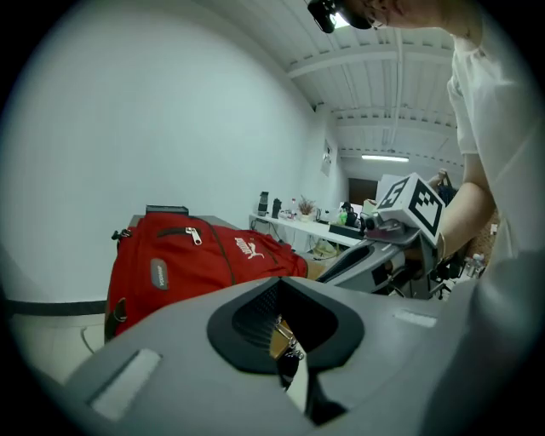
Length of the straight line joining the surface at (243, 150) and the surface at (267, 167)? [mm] about 366 mm
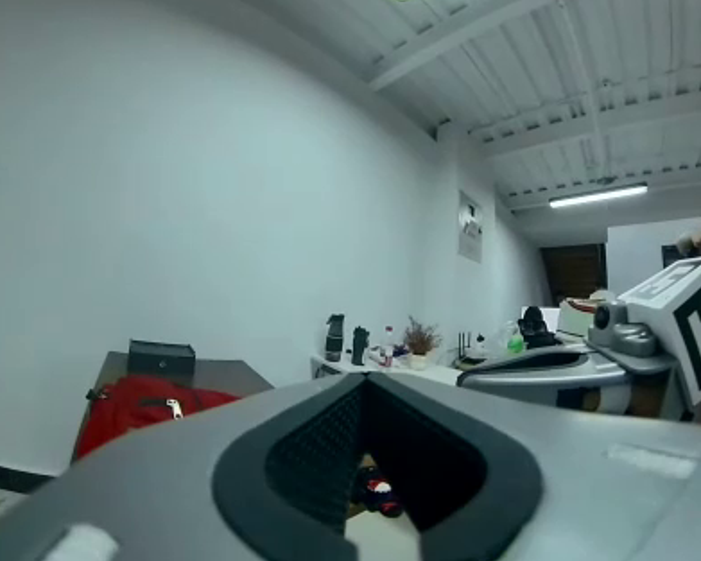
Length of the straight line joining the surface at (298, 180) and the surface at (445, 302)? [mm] about 1430 mm
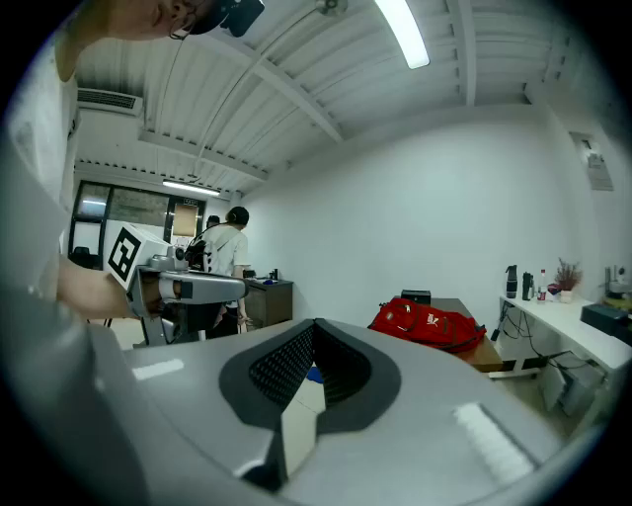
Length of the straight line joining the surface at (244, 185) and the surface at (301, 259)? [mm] about 2846 mm
